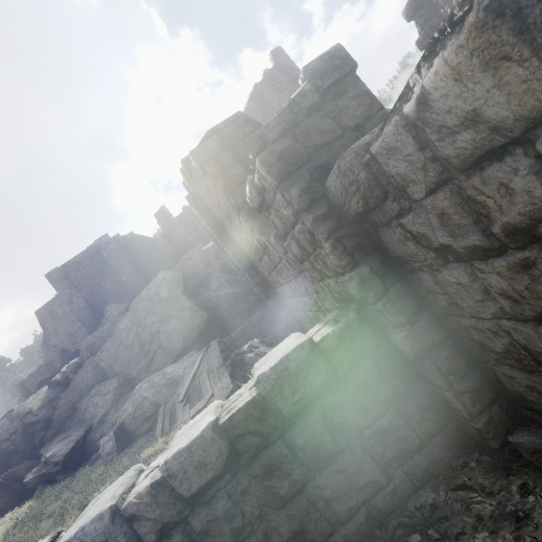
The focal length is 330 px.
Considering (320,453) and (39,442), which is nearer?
(320,453)

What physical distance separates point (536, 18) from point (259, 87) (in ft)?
121

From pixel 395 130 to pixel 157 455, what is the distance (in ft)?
36.5

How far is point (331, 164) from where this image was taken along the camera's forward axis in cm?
305

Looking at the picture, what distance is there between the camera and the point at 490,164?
1.51 m

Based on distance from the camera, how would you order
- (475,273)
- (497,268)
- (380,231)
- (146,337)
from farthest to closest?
1. (146,337)
2. (380,231)
3. (475,273)
4. (497,268)

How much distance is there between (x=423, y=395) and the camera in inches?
128

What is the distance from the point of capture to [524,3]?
3.39 ft

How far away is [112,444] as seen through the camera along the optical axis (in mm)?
14433

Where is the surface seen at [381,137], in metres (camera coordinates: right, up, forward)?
(0.65, 0.79, 1.98)

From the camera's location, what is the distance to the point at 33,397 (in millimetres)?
26332

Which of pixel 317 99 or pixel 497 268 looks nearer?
pixel 497 268

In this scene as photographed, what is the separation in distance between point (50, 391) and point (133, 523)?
2923cm

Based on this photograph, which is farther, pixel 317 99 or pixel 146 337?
pixel 146 337

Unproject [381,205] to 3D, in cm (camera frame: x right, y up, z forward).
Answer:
(81, 49, 248)

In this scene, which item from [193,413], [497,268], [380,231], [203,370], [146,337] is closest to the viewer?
[497,268]

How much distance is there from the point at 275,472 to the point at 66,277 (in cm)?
2971

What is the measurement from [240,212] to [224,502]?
531 centimetres

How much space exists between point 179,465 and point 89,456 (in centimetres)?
2024

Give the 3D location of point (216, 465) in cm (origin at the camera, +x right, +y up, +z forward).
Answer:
(-49, -172, 296)

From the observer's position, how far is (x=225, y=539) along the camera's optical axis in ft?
9.66

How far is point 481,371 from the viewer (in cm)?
295

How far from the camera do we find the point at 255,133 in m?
7.82
